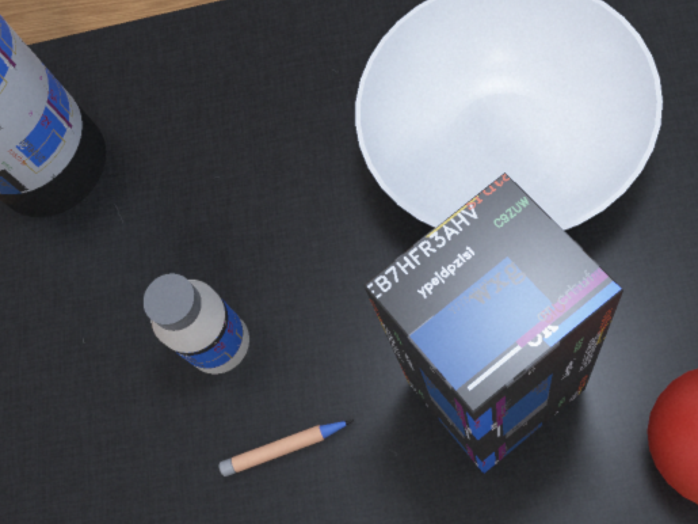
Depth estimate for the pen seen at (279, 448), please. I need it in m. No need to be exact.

Approximately 0.53m.

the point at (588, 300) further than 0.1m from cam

Yep.

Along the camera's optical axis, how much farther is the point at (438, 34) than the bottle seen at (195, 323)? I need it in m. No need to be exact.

Approximately 0.09m.

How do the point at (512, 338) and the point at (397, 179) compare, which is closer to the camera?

The point at (512, 338).

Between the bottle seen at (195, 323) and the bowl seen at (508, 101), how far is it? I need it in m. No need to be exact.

Approximately 0.26m.

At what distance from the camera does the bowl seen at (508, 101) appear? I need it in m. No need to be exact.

Approximately 0.60m.

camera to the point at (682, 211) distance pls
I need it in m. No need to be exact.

Approximately 0.55m.

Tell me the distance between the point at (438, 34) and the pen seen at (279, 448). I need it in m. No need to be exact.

Approximately 0.29m.

